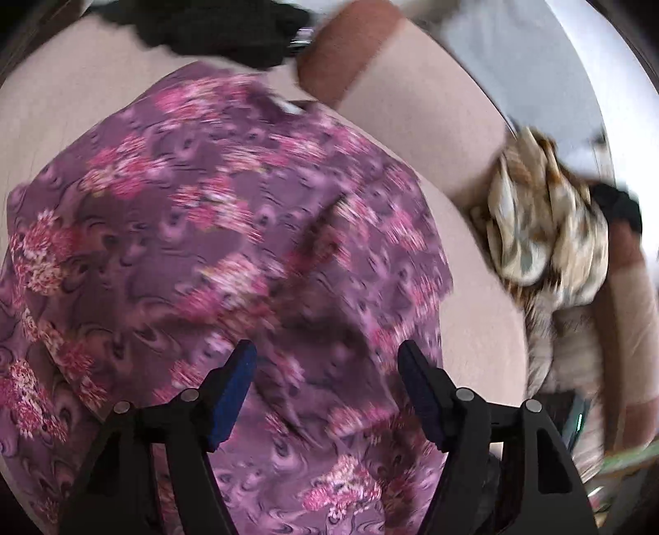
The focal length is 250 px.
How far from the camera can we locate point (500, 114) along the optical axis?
0.40m

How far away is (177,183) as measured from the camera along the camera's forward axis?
0.16 meters

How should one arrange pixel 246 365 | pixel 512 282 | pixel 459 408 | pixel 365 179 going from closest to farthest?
pixel 459 408 → pixel 246 365 → pixel 365 179 → pixel 512 282

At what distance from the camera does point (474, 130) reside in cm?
39.7

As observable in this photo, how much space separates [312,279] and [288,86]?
12.07 inches

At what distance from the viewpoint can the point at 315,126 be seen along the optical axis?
262mm

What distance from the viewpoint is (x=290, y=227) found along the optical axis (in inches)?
8.52

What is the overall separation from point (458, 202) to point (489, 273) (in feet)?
0.60

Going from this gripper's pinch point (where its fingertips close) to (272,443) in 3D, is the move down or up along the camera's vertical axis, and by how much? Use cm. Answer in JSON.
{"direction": "down", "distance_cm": 8.4}

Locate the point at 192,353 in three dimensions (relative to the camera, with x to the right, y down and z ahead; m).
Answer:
(-0.087, 0.050, 0.141)

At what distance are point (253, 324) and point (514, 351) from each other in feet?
1.97

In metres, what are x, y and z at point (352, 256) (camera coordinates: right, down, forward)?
(0.024, -0.019, 0.236)

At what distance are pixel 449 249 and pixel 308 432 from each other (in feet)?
1.18

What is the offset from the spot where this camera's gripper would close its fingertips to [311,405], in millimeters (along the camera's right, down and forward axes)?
(-10, 48, 16)

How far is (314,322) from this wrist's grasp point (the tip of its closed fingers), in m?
0.04

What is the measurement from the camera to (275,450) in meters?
0.15

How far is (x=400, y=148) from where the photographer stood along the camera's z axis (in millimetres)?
443

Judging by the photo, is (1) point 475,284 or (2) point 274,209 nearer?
(2) point 274,209

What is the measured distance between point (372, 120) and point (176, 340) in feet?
1.51

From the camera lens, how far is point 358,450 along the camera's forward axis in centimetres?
18.1

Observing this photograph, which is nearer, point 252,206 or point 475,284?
point 252,206

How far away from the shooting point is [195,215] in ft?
0.55

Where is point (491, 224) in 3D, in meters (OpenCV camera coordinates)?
(0.380, -0.122, 0.490)

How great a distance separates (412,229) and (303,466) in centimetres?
29.3

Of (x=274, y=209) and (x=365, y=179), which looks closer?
(x=274, y=209)

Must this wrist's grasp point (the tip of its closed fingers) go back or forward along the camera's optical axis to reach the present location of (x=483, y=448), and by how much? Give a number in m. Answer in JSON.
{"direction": "back", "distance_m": 0.085}

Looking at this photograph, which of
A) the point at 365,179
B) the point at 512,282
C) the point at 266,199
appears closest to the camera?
the point at 266,199
